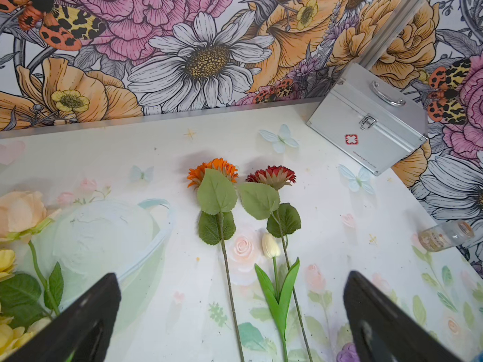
Q: How much distance separates the camera from the dark red flower near (276, 176)? Roughly is fine. Don't use digits.
A: Forty-eight centimetres.
Q: Would a move to the left bring the gripper in line with the dark red flower near (276, 176)? Return a boolean.
A: False
